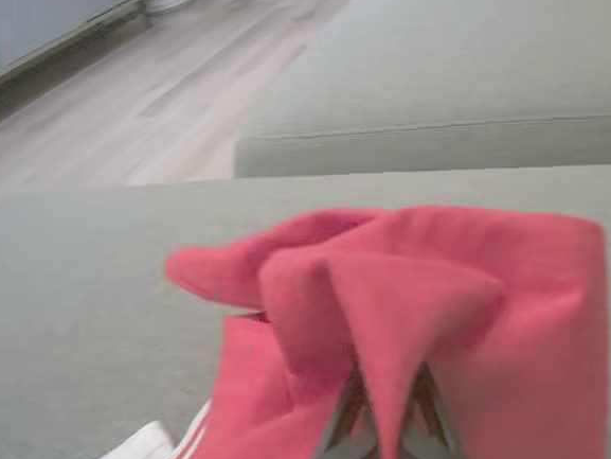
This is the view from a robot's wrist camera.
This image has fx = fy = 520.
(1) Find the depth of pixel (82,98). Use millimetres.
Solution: About 2362 millimetres
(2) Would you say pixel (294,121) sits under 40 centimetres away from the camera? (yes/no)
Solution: No
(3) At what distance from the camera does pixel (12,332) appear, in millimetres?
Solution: About 342 millimetres
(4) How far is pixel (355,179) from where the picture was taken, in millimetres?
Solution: About 403 millimetres
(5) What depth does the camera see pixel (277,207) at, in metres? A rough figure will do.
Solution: About 0.39 metres
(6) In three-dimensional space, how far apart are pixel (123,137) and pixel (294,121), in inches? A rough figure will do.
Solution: About 53 inches
